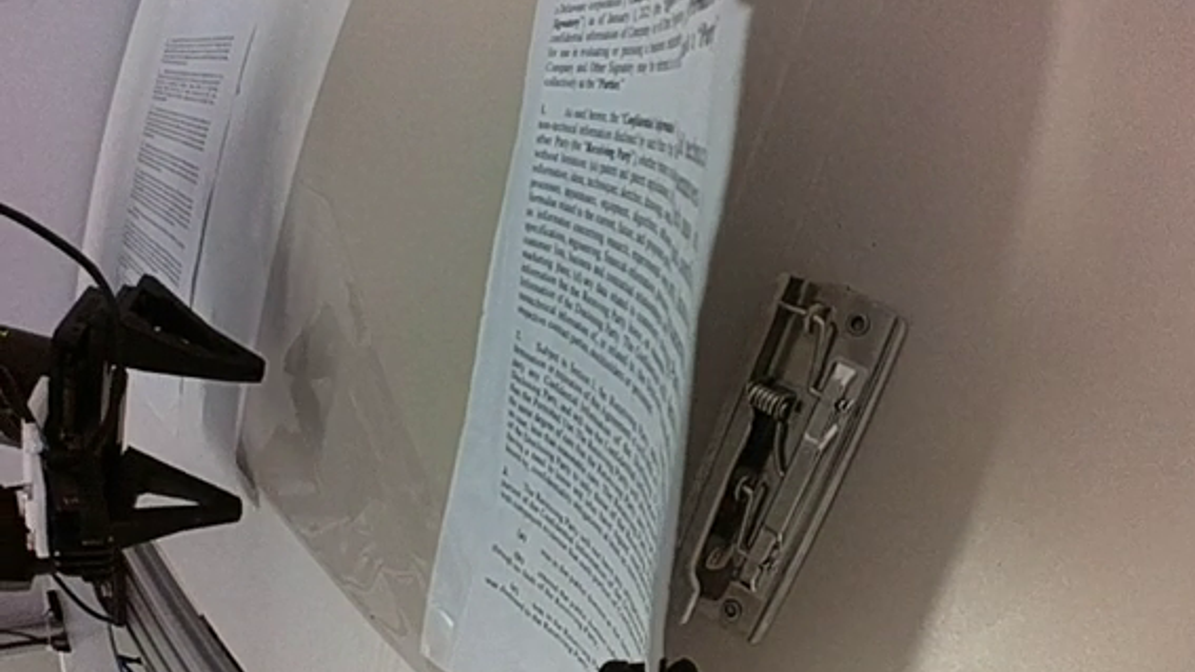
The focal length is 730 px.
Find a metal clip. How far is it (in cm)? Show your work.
Location: (789, 435)
Opposite edges: (717, 433), (837, 485)
Size in the image = sqrt((837 - 717)^2 + (485 - 433)^2) = 131 px
Real size: about 3.6 cm
Distance from the camera = focal length * real size / size in the image = 730 * 3.6 / 131 = 20.1 cm
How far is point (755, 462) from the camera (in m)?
0.192
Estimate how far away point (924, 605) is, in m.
0.166
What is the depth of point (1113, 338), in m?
0.146
